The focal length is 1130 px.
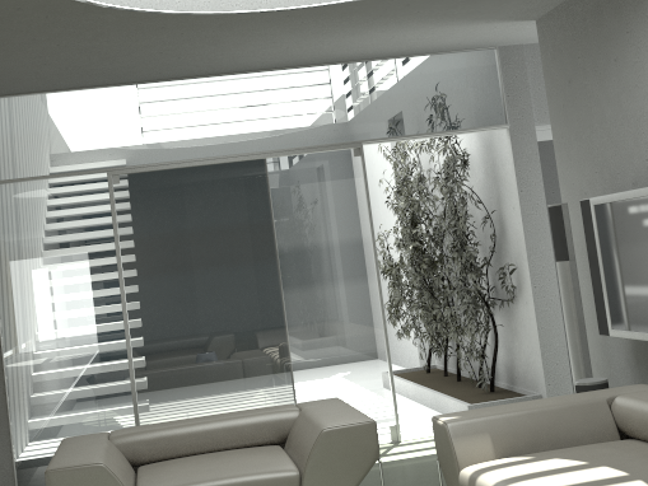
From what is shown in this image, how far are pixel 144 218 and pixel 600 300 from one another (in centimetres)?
313

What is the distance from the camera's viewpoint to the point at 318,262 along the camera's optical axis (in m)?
7.90

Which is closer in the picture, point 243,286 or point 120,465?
point 120,465

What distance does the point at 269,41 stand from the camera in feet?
22.8

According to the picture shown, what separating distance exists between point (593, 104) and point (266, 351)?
2.79 m

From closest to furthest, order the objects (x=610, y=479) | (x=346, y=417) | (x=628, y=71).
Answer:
(x=610, y=479), (x=346, y=417), (x=628, y=71)

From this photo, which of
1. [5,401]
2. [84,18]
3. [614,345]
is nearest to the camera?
[84,18]

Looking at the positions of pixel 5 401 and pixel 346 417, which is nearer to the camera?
pixel 346 417

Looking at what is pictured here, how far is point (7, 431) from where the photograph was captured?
758 cm

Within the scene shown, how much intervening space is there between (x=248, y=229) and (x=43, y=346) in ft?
5.19

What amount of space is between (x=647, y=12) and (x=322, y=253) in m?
2.98

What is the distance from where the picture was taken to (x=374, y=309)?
7.95 meters

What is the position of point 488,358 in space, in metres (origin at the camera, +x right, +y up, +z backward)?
(1.37, -0.95, -9.47)

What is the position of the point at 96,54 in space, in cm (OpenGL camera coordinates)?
(-136, 113, -666)

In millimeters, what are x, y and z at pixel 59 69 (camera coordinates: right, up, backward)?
(-1651, 1084, -6980)

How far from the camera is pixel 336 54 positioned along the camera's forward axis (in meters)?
7.67

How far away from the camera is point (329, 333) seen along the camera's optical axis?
25.9 ft

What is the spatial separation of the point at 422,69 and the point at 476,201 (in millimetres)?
1177

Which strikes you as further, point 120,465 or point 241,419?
point 241,419

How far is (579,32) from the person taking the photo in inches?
263

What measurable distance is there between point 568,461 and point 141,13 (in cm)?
309

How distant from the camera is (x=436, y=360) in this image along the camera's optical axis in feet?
36.9

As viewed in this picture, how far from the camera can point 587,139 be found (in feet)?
22.3
